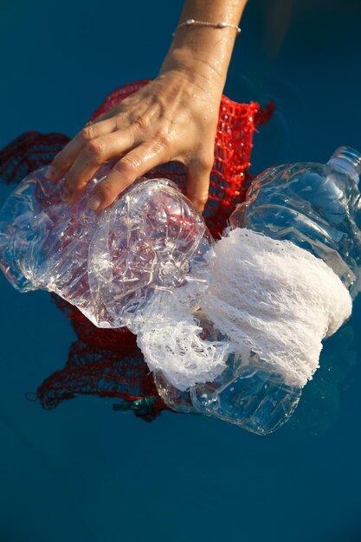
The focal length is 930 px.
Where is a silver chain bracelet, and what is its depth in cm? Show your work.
Position in the image: (211, 24)
Endpoints: (178, 24), (239, 27)
Apparent span = sqrt((239 - 178)**2 + (27 - 24)**2) = 61 px
Real span ~ 5.7 cm
Depth = focal length * real span / apparent span = 930 * 5.7 / 61 = 86.9 cm
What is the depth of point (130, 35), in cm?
109.8
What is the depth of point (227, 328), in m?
0.757
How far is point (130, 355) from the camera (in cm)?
87.3
